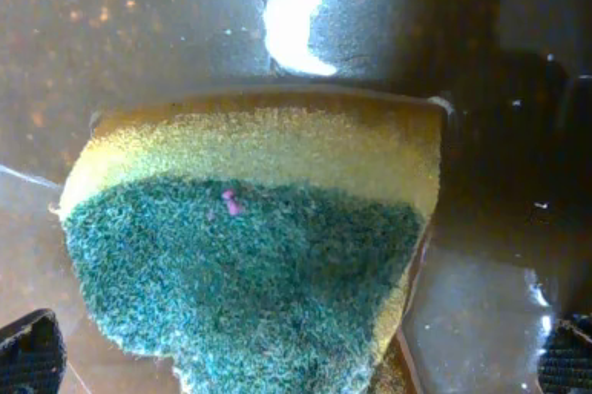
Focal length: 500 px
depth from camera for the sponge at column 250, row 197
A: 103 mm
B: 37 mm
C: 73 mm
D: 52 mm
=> C
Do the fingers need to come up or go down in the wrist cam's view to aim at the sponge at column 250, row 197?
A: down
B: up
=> B
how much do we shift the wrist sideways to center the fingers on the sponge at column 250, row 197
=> Left 7 mm
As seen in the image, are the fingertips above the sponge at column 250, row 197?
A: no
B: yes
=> A
